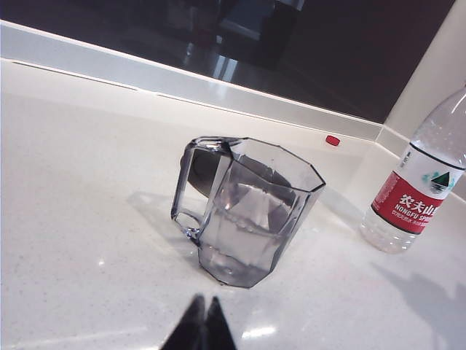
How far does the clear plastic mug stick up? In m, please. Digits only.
0.104
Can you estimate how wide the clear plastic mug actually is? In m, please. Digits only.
0.102
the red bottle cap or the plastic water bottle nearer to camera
plastic water bottle
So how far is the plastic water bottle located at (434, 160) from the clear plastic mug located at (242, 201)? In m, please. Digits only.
0.249
